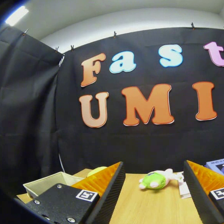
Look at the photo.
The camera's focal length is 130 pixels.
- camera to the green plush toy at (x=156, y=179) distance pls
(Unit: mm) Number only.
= 475
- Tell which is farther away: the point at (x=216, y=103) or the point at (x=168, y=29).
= point at (x=168, y=29)
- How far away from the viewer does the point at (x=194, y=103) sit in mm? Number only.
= 729
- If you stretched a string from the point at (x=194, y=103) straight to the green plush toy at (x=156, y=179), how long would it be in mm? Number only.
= 622
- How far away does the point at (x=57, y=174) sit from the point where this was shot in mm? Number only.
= 503
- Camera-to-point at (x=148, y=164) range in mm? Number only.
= 820
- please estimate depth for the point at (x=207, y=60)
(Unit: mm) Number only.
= 695
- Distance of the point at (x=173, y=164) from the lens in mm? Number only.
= 741
